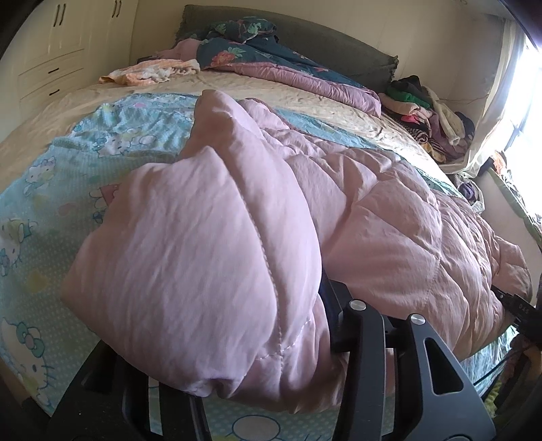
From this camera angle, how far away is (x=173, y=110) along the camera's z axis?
40.7cm

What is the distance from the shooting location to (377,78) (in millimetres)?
1499

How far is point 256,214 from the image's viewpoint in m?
0.066

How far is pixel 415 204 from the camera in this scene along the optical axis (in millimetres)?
134

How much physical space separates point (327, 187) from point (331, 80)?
128.9cm

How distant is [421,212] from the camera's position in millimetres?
129

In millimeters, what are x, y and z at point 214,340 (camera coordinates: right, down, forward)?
(-16, 35, 50)

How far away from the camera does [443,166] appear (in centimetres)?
131.6

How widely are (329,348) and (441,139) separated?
2.034m

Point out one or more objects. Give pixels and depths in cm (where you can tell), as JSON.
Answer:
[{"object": "peach cloth", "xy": [148, 71], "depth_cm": 63.2}, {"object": "blue cartoon-print sheet", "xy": [68, 163]}, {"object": "big pink quilted coat", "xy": [389, 217], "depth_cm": 12.6}]

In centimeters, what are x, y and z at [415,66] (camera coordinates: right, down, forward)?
(163.4, -168.5, 146.3)

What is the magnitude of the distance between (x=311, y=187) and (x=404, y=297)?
88 millimetres

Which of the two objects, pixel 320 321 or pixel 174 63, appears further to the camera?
pixel 174 63

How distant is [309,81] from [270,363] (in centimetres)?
128.0

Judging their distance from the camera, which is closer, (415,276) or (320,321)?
(320,321)

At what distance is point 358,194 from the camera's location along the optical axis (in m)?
0.143

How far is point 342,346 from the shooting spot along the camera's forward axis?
6.2 cm

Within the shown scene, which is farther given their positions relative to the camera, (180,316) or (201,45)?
(201,45)
